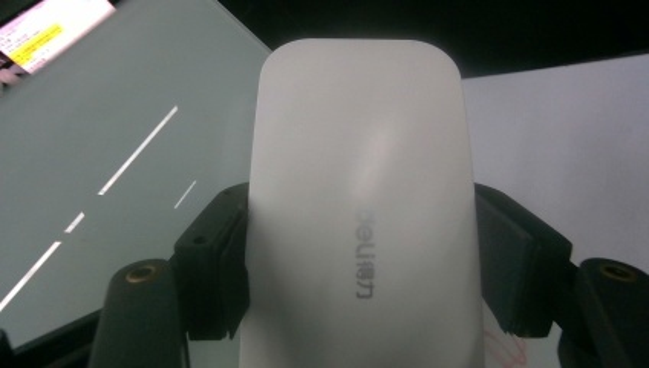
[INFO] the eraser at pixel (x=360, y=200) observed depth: 8.5 centimetres
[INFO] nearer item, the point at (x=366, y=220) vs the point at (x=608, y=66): the point at (x=366, y=220)
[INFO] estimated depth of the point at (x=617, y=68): 33.6 centimetres
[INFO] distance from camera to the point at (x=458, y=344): 7.8 centimetres
